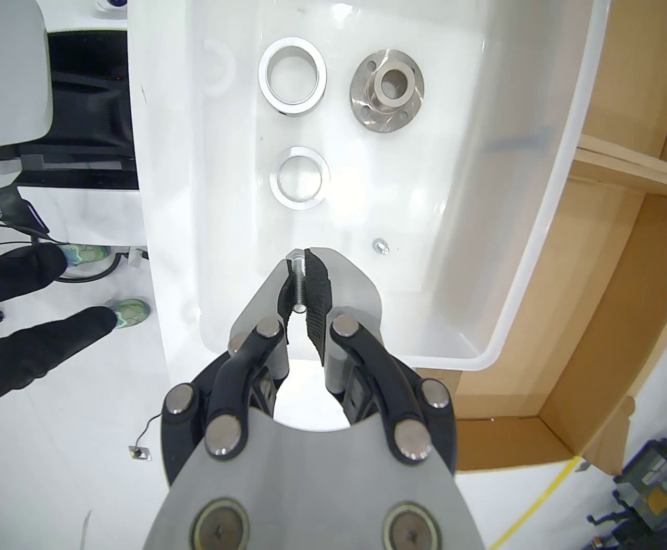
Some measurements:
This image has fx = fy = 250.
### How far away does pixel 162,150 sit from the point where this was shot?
0.203 metres.

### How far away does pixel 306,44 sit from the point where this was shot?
0.169 metres.

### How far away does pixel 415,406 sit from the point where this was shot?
0.064 metres.

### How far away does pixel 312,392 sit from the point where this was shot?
0.296 metres.

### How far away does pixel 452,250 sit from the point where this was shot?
0.217 metres.

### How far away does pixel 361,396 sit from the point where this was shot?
0.078 metres.

